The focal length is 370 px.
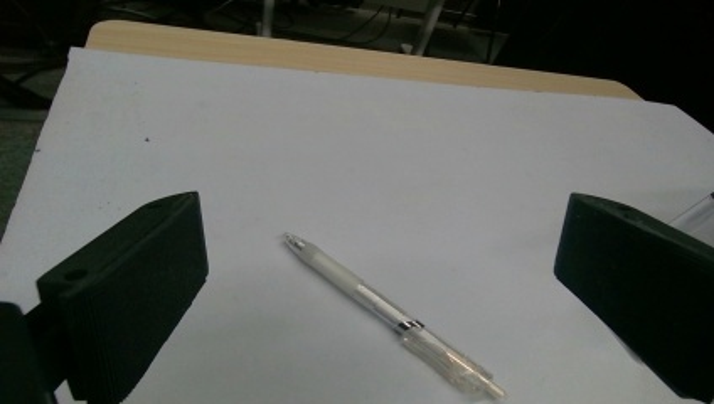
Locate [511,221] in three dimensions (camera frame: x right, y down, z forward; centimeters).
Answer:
(12.4, 1.5, 29.5)

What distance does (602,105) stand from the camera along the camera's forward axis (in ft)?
1.65

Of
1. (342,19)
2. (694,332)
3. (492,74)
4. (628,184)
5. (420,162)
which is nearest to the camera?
(694,332)

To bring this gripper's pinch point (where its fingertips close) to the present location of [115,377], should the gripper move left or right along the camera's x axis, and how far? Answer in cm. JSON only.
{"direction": "left", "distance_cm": 5.0}

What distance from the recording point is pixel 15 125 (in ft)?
3.37

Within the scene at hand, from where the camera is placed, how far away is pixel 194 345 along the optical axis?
0.573 ft

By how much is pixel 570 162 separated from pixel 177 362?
1.274ft

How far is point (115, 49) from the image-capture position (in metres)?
0.34

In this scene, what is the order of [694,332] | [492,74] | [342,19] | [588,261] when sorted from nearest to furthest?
[694,332]
[588,261]
[492,74]
[342,19]

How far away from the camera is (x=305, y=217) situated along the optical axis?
242mm

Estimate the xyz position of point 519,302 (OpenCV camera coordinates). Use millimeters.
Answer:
(108, 67, 243)

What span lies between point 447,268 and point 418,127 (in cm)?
15.4

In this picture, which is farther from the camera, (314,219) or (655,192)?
(655,192)

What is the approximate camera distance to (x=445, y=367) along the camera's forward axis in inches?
7.73

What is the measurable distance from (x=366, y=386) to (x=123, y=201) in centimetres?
17.3

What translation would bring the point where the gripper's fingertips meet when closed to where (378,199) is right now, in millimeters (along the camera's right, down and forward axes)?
(5, -4, 160)

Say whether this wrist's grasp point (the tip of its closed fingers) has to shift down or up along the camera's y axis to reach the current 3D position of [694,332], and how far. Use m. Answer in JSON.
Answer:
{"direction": "down", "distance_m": 0.021}

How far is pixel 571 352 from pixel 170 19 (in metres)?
1.76

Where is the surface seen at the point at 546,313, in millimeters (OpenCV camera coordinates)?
(126, 75, 243)

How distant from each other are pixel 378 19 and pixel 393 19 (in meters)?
0.11

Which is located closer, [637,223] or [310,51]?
[637,223]

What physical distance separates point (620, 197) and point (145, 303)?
42.1 centimetres

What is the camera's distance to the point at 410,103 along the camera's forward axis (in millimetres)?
372

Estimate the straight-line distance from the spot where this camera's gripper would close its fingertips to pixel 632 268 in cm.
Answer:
6.1

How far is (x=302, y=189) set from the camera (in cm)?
25.8

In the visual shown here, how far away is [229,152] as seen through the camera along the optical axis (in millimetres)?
263
